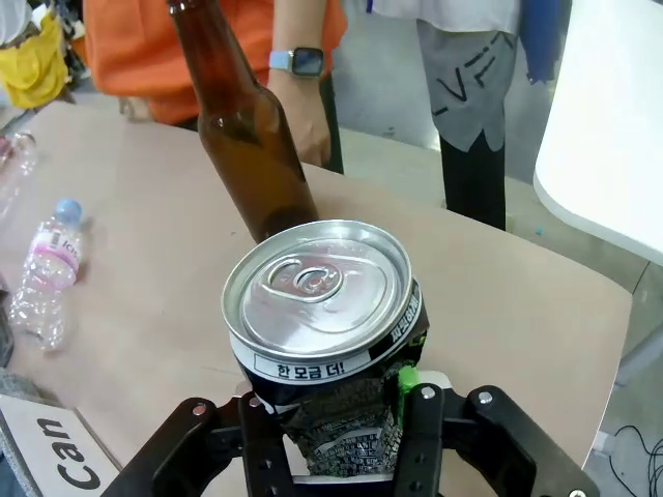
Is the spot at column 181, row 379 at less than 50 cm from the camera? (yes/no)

yes

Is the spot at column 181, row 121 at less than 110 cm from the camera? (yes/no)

yes

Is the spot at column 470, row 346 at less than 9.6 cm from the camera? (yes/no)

no

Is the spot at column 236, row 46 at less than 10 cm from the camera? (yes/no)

no

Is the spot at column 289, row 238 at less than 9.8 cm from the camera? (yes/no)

no

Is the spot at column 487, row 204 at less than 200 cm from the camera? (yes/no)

yes

